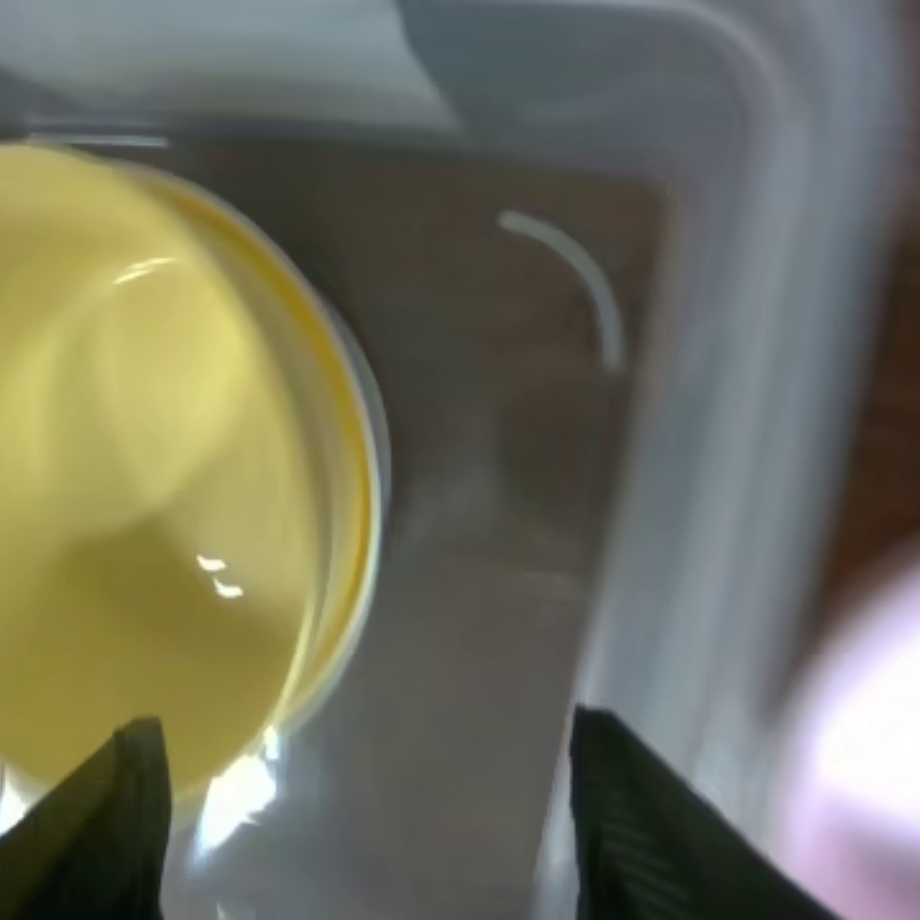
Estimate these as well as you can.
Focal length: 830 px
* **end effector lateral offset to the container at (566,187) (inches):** right: 1.7
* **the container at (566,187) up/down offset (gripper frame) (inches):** up: 2.0
